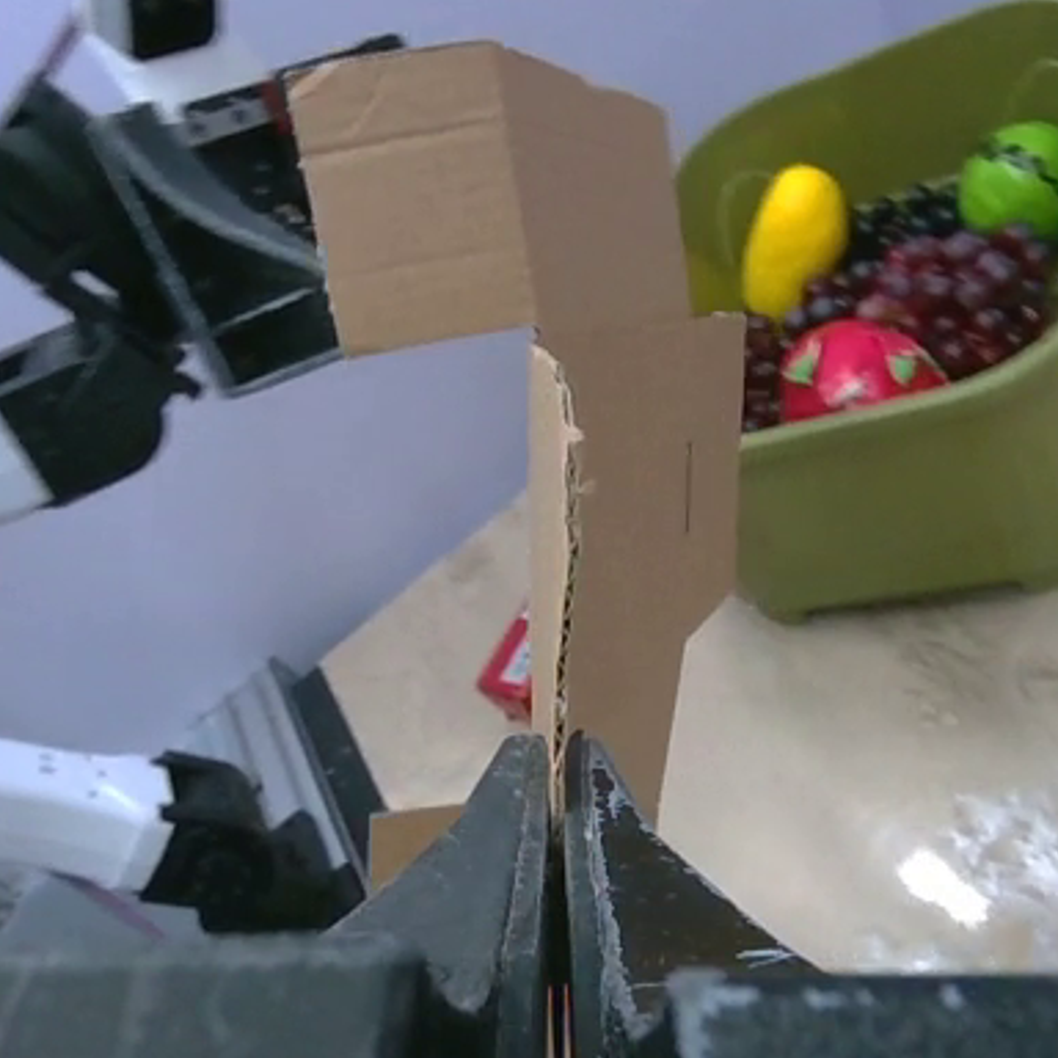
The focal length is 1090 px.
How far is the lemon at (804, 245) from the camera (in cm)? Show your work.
Actual span ~ 6.6 cm
Opposite edges: (750, 227), (839, 257)
Span in the image = sqrt((839 - 750)**2 + (257 - 227)**2) = 94 px
Distance = focal length * actual span / span in the image = 1090 * 6.6 / 94 = 76.5 cm
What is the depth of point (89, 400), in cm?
45.3
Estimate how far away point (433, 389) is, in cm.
87.7
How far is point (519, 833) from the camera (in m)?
0.101
